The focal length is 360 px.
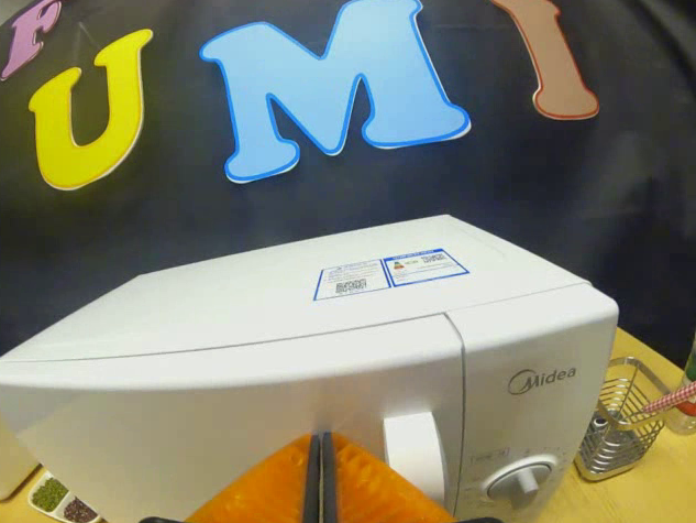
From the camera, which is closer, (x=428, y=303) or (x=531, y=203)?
(x=428, y=303)

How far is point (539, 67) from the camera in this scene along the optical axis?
411mm

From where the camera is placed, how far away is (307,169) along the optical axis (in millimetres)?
487

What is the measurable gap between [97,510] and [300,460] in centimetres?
26.7

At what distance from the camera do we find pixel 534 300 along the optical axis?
12.8cm

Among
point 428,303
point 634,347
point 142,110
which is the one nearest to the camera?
point 428,303

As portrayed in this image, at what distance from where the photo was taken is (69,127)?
45.9cm

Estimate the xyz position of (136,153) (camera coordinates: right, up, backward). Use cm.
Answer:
(-32.9, 20.6, -47.9)

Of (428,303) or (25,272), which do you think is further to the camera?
(25,272)

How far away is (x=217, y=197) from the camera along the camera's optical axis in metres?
0.501

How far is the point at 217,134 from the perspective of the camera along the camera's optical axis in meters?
0.479

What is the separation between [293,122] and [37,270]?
0.562 m

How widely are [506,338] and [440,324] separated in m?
0.025

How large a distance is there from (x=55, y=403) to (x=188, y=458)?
82mm

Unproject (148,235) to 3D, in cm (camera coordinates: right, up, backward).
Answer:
(-31.2, 5.4, -50.8)

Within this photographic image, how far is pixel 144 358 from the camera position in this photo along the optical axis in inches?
5.43

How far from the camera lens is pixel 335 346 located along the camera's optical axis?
125 millimetres
